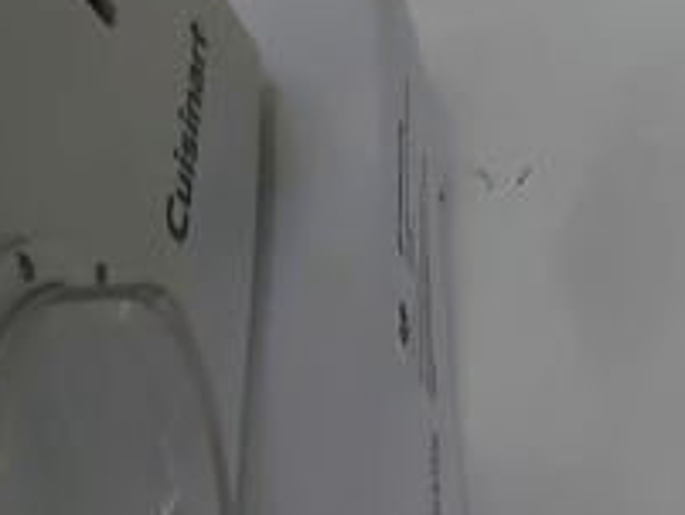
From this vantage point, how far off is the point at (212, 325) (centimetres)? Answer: 17.1 cm
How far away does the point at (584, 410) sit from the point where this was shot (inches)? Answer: 9.1 in
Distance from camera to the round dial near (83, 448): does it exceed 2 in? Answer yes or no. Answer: yes
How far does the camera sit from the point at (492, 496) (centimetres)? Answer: 22.9 cm
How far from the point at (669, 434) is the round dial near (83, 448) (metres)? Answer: 0.148 m
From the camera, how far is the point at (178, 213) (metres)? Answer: 0.165 m
